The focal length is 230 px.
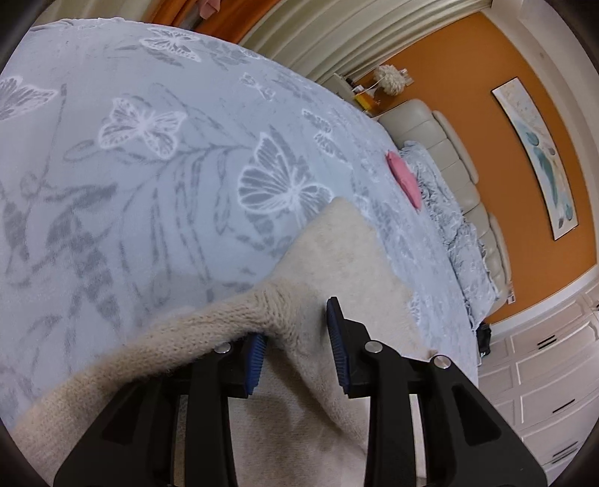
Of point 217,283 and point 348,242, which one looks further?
point 348,242

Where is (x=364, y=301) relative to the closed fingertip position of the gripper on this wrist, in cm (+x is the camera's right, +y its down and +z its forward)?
(6.2, 1.9, 7.6)

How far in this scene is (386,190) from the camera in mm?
538

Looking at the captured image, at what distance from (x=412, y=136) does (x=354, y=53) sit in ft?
2.588

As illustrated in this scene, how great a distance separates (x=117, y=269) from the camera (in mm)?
84

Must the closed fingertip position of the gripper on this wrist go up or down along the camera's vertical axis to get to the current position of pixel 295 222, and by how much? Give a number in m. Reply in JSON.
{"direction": "up", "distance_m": 0.053}

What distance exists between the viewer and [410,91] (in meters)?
1.492

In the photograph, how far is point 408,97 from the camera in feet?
4.975

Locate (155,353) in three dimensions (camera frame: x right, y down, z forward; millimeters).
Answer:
(-49, 38, 61)

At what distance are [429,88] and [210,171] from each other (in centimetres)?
212.3

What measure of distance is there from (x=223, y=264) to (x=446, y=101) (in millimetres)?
2124

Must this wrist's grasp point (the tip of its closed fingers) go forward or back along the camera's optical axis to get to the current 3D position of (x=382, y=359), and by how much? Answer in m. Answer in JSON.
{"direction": "back", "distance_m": 0.063}

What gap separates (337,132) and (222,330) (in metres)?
0.462

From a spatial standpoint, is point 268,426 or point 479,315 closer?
point 268,426

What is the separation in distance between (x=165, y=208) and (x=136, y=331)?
0.228ft

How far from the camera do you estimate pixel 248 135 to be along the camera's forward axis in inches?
7.97

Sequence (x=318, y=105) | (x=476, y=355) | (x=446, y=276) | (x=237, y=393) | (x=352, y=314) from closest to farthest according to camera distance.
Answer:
(x=237, y=393)
(x=352, y=314)
(x=318, y=105)
(x=446, y=276)
(x=476, y=355)

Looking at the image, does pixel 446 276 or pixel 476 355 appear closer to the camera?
pixel 446 276

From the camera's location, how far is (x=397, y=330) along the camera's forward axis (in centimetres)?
24.5

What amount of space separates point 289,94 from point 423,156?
1.236 metres

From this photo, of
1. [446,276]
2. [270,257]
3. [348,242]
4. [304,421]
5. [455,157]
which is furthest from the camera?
[455,157]

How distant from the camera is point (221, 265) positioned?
0.426 ft

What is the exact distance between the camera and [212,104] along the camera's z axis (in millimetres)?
181

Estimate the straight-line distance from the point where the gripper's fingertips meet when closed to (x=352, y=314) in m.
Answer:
0.076

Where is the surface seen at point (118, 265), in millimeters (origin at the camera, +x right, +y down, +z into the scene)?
(-86, 11, 85)

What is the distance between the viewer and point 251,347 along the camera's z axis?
3.12 inches

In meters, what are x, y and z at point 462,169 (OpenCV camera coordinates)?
(1.210, -0.543, 1.320)
